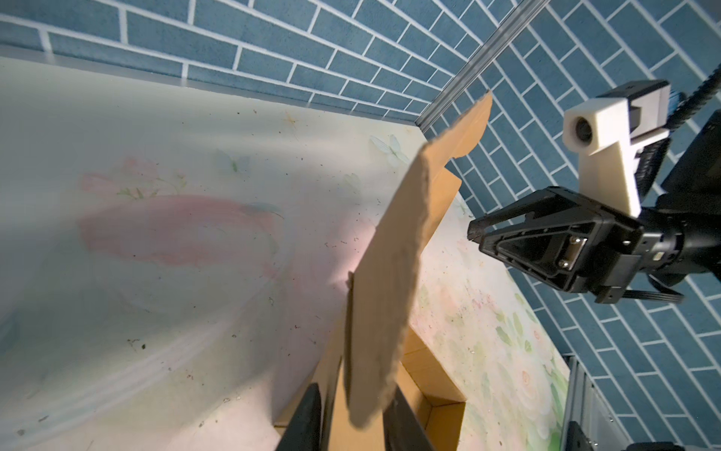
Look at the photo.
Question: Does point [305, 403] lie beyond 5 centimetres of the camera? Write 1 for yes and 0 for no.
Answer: 1

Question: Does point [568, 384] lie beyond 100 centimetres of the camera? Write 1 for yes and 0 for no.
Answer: 0

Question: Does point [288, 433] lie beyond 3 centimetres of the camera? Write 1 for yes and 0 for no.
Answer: 1

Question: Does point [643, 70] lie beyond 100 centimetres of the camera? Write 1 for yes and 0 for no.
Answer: 0

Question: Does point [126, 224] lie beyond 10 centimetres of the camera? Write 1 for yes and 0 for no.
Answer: 1

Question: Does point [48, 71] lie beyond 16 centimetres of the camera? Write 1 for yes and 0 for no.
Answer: 1

